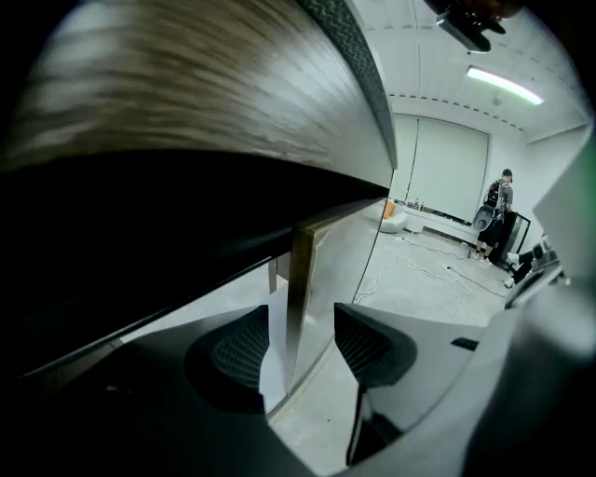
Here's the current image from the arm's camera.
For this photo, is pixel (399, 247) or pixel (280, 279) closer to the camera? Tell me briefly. Pretty sure it's pixel (280, 279).
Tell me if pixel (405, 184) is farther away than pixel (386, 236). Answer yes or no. Yes
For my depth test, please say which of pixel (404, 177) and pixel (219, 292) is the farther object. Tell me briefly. Pixel (404, 177).
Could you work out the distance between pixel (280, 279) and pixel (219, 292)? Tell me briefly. Best guess: 1.4 feet.
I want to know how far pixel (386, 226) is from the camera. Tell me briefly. I'd say 6.7 feet.
